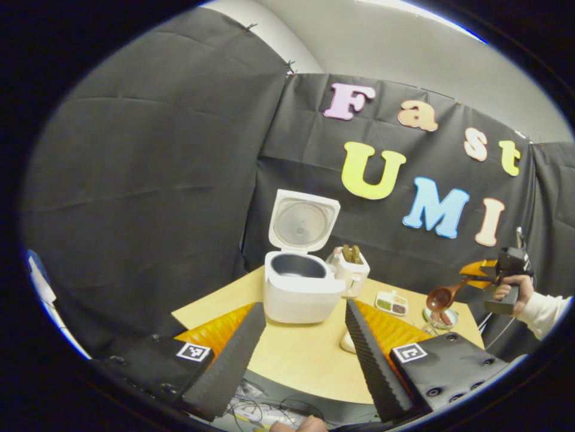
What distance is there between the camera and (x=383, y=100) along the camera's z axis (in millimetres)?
893

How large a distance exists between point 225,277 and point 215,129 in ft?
3.556

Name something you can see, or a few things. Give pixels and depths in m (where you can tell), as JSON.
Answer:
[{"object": "white sleeve", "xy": [542, 312]}, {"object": "white chopstick holder", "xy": [351, 270], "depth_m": 0.749}, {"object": "white rice cooker", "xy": [300, 288], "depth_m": 0.521}, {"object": "spoon", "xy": [442, 297]}]

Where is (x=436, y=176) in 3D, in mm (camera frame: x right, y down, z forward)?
(833, -267, 818)

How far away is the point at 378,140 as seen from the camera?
0.954 m

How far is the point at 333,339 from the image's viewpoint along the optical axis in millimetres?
507

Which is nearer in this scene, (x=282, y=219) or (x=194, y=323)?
(x=194, y=323)

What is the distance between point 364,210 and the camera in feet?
3.410

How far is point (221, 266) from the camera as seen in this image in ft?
3.981

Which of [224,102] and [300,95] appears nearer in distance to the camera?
[224,102]

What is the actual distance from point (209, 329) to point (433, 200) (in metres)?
1.162

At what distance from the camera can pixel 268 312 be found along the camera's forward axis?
556 mm

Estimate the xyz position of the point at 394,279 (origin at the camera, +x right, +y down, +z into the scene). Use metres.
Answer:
(0.673, 0.465, 1.017)

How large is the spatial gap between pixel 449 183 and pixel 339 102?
903 mm

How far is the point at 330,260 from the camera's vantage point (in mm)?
798

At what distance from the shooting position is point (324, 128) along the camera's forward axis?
1084mm

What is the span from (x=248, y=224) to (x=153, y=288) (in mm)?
860

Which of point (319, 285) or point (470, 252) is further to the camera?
point (470, 252)
